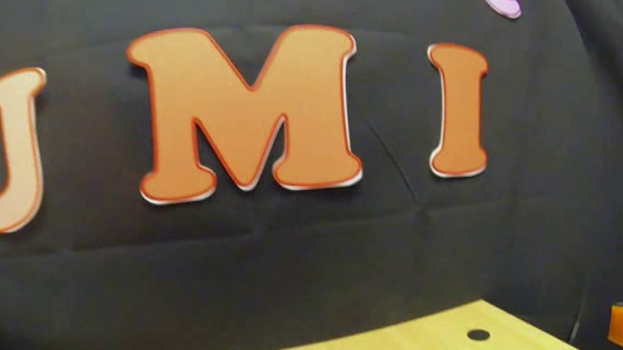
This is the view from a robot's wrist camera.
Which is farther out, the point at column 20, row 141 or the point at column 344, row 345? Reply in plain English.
That's the point at column 344, row 345.
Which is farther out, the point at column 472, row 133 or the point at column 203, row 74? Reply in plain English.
That's the point at column 472, row 133.
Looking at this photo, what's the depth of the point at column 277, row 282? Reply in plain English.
Maybe 25.3 inches.
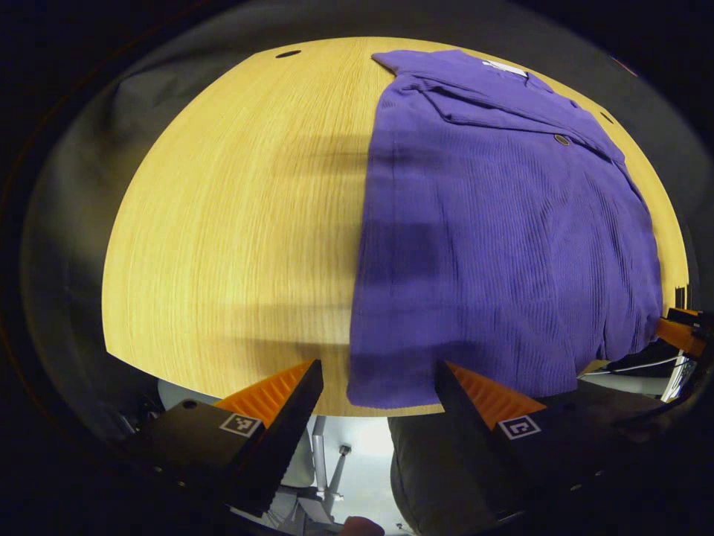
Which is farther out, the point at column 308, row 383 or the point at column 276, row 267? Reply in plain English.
That's the point at column 276, row 267.
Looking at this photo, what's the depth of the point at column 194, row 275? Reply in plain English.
Maybe 6.4 inches.
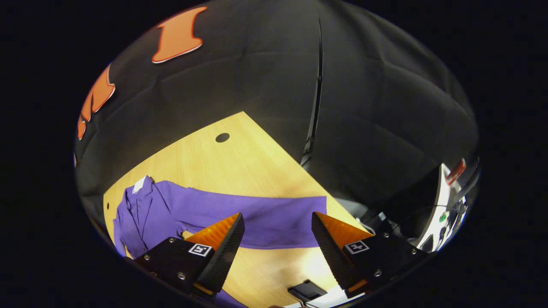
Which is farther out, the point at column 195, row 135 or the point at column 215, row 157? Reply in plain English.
That's the point at column 195, row 135.
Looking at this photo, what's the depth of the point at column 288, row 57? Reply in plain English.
Maybe 16.0 inches.
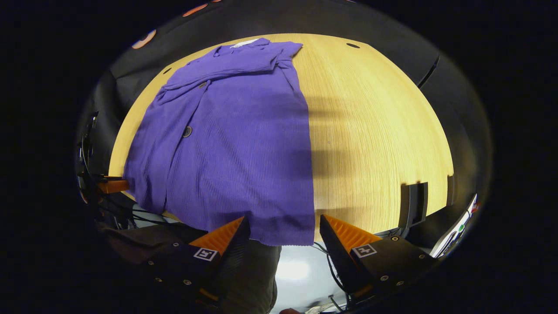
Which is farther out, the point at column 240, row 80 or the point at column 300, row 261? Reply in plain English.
That's the point at column 300, row 261.
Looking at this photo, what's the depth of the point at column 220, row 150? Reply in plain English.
Maybe 6.8 inches.
